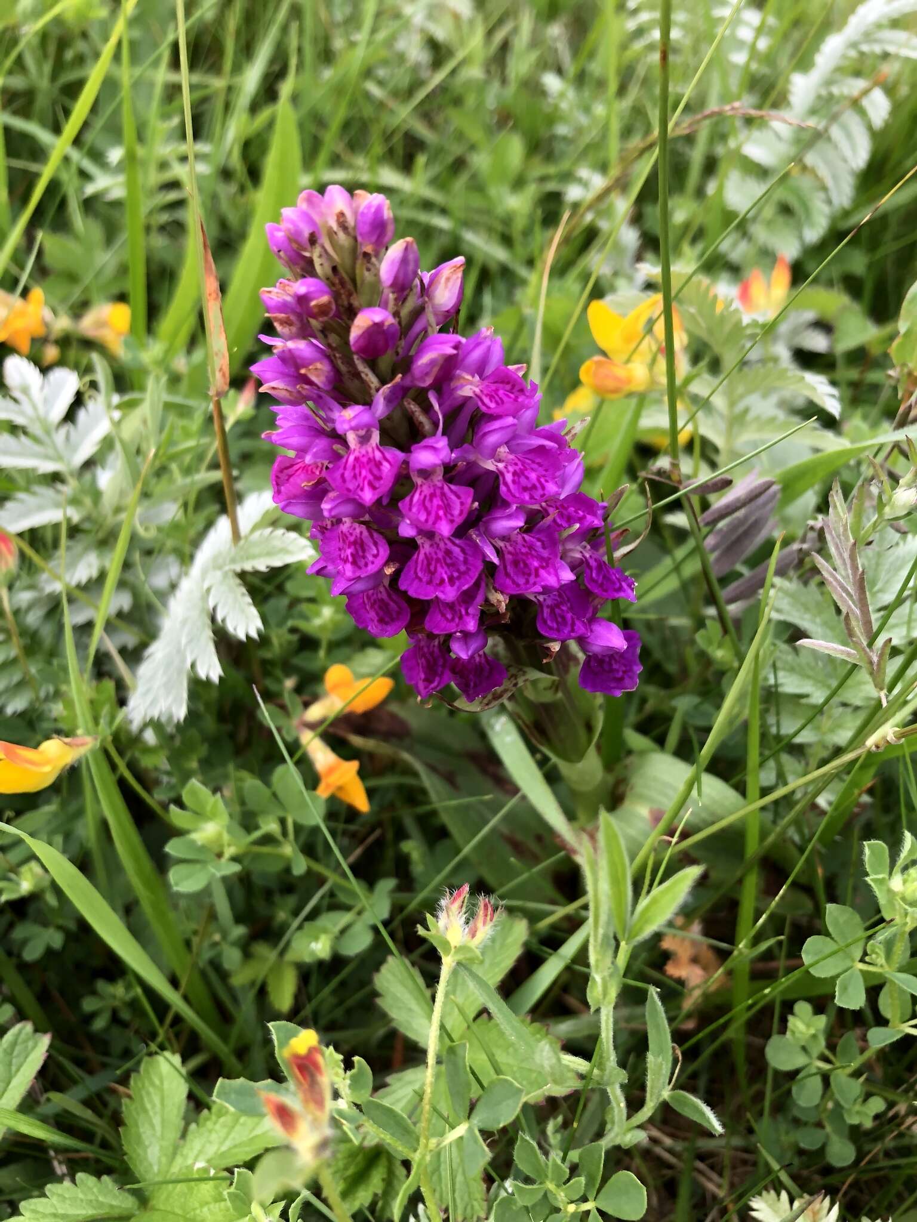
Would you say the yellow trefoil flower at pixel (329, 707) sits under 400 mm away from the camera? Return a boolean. True
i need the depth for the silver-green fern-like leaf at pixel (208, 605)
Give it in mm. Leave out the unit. 207
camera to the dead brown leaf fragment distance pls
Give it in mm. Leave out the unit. 200
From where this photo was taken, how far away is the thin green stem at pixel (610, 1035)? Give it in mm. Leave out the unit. 153
